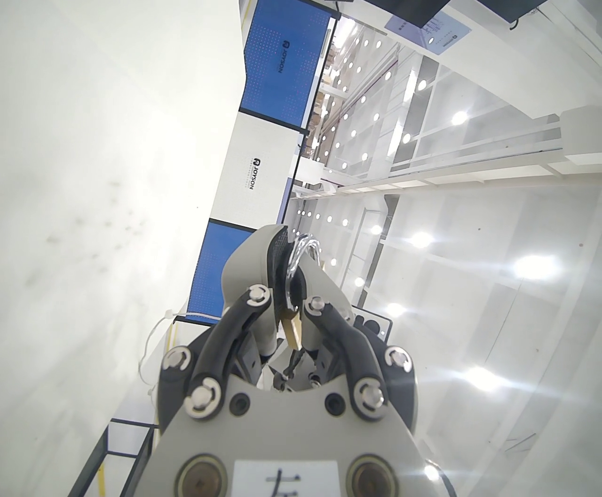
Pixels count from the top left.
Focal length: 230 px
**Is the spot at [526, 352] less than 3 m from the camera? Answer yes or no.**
no

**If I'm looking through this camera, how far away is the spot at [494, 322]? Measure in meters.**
5.68 m

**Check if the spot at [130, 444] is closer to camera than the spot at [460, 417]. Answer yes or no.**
yes

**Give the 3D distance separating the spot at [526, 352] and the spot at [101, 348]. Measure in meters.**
7.81 m

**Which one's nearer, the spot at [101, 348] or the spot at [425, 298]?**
the spot at [101, 348]

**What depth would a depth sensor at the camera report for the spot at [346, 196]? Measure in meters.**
12.36 m

